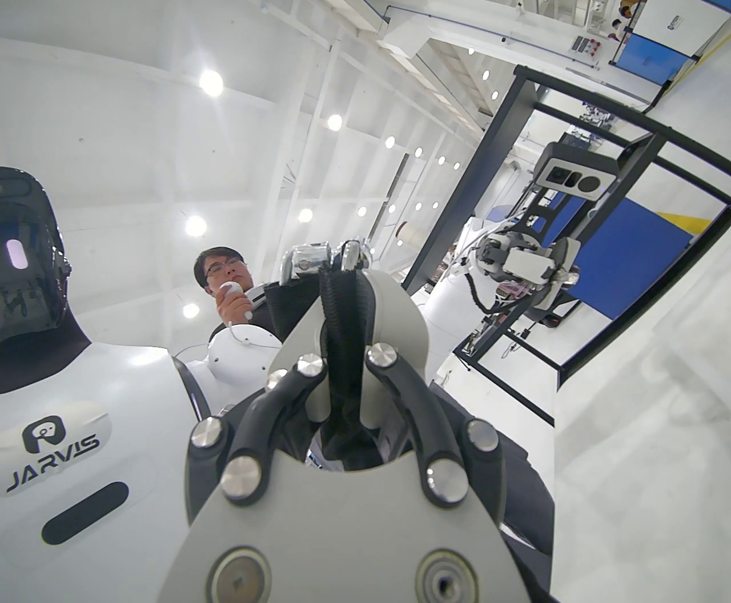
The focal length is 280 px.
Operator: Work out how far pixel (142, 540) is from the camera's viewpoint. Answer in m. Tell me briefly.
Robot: Depth: 0.23 metres.
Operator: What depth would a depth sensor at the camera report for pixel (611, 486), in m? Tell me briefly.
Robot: Looks like 0.30 metres.
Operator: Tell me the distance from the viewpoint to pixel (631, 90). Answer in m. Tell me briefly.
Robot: About 2.83 metres.
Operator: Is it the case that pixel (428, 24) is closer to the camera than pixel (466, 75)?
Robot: Yes.
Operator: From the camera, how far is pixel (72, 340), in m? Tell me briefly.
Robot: Estimated at 0.32 metres.
